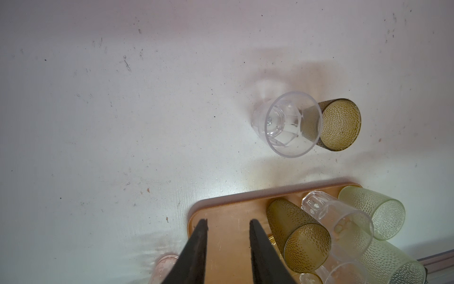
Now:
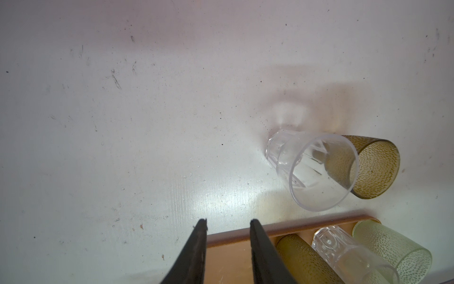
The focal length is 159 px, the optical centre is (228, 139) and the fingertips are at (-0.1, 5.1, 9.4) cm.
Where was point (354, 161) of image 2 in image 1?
[319, 118]
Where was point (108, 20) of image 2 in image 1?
[121, 17]
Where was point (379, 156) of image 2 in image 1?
[346, 118]
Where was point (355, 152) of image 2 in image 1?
[319, 110]
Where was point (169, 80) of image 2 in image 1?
[169, 63]
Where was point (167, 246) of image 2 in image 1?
[170, 208]
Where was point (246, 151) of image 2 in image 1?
[235, 122]
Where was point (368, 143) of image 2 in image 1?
[330, 102]
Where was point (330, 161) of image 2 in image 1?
[304, 123]
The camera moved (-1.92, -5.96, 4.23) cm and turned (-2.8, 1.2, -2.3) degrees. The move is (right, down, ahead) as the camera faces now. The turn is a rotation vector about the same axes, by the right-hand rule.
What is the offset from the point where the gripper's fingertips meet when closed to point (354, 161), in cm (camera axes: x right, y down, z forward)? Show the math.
Match in image 1: (319, 118)
Lens distortion: small
Corrected for the turn = (319, 118) rotated by (2.8, -1.2, 2.3) degrees = (316, 114)
Shift in y = 114 - 161 = -47 px
Pixels from centre = 114 - 139 = -25 px
Depth = (focal length * move down - pixels from centre * move ahead) / shift = (159 * (-5.96) - (-25) * 4.23) / (-47) = (-947.64 - (-105.75)) / (-47) = -841.89 / (-47) = 17.9 cm
Right of the camera = (x - centre x) * depth / focal length = (354 - 228) * 17.9 / 159 = 14.2 cm
Down from the camera = (y - centre y) * depth / focal length = (161 - 139) * 17.9 / 159 = 2.5 cm
Offset = (right, down, depth) - fingertips = (14.2, 2.5, 17.9) - (-0.1, 5.1, 9.4) = (14.3, -2.6, 8.5) cm
Between the fingers? no
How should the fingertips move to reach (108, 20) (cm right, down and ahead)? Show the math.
Match in image 1: (121, 17)
Lens distortion: small, but non-square pixels can throw off triangulation
Estimated depth: about 18.3 cm
Right of the camera: about -13.8 cm
Down from the camera: about -12.8 cm
Offset = (right, down, depth) - fingertips = (-13.8, -12.8, 18.3) - (-0.1, 5.1, 9.4) = (-13.7, -17.9, 8.9) cm
Between the fingers? no
